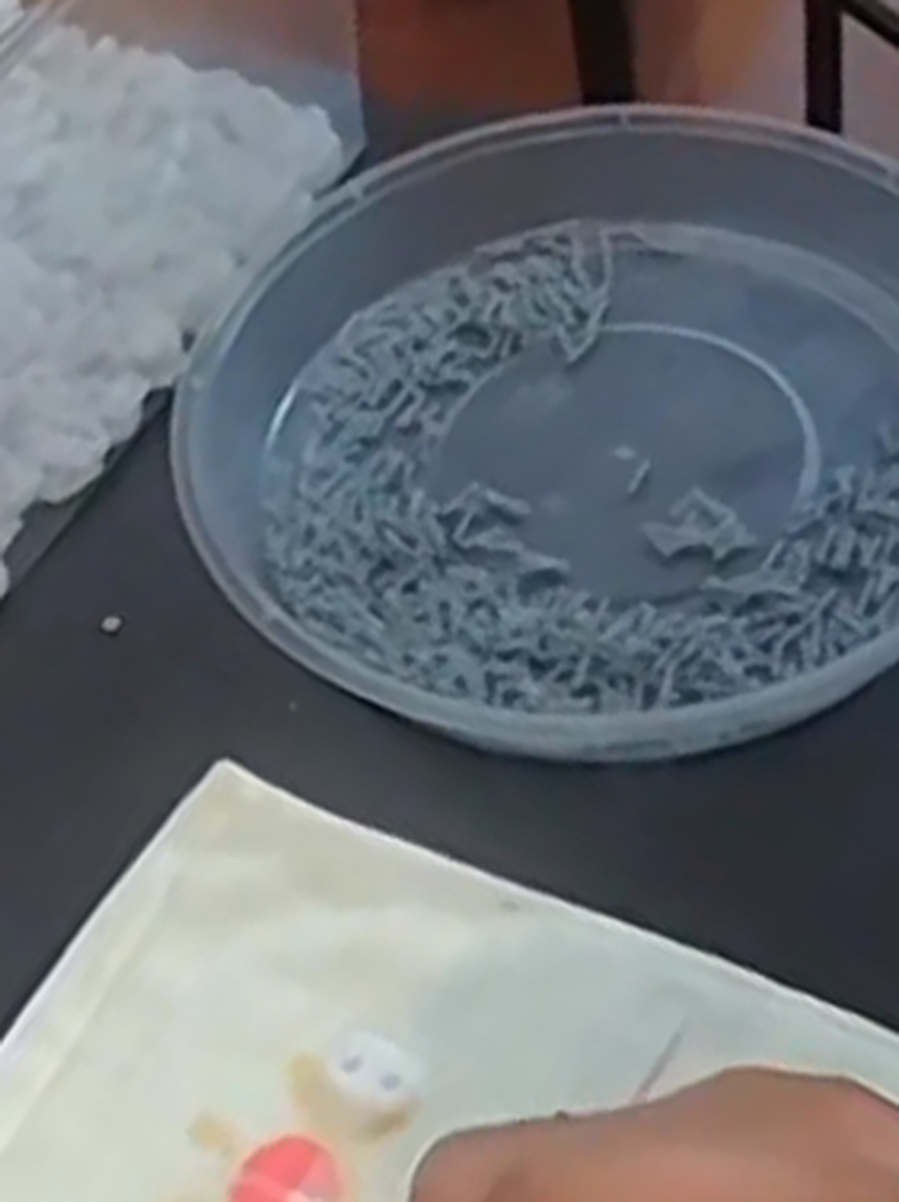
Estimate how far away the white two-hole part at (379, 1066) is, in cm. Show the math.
Edge pixels: (326, 1071), (423, 1072)
True span ≈ 2.1 cm
Span in pixels = √((423 − 326)² + (1072 − 1071)²) = 97 px
Focal length ≈ 1820 px
Depth = focal length × true span ÷ span in pixels = 1820 × 2.1 ÷ 97 = 39.4 cm
